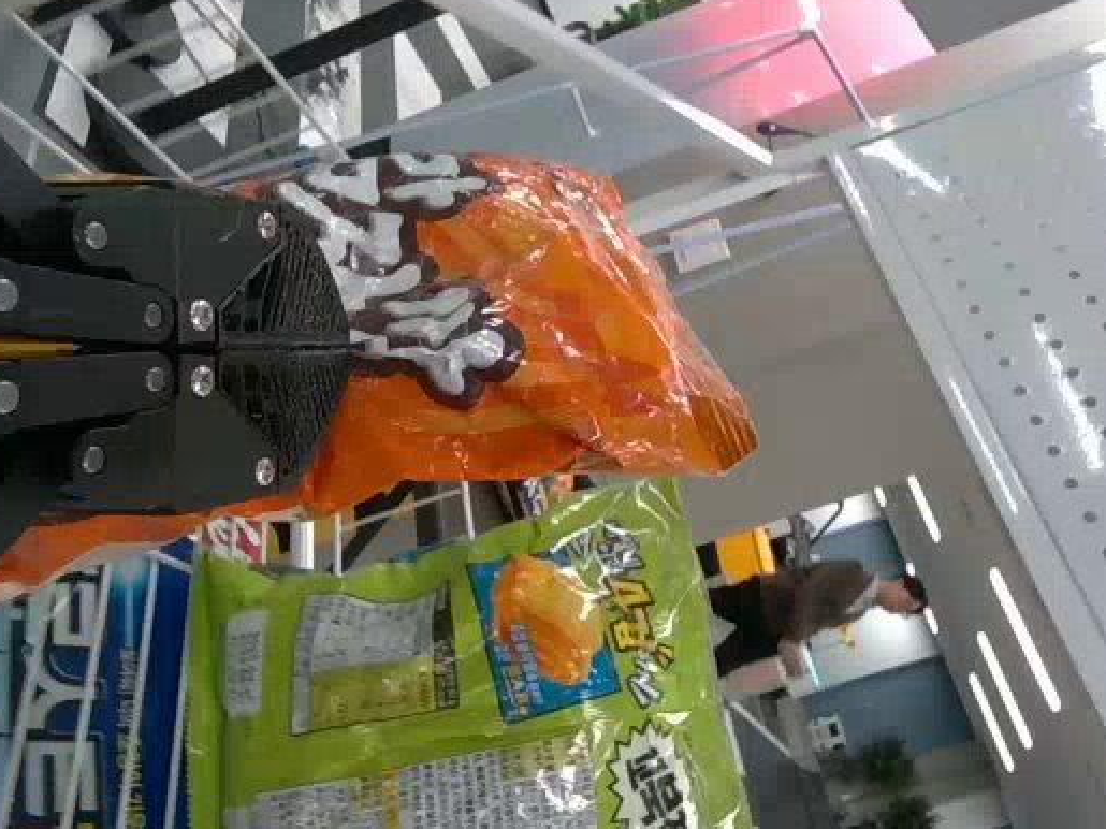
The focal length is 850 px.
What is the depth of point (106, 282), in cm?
11.1
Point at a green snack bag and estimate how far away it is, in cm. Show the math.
Pixel: (497, 696)
Edges: (188, 705), (713, 670)
Size in pixels = sqrt((713 - 188)^2 + (705 - 670)^2) = 526 px
True size: about 21.6 cm
Depth = focal length * true size / size in pixels = 850 * 21.6 / 526 = 34.9 cm
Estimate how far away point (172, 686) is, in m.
0.368
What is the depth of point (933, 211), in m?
0.445
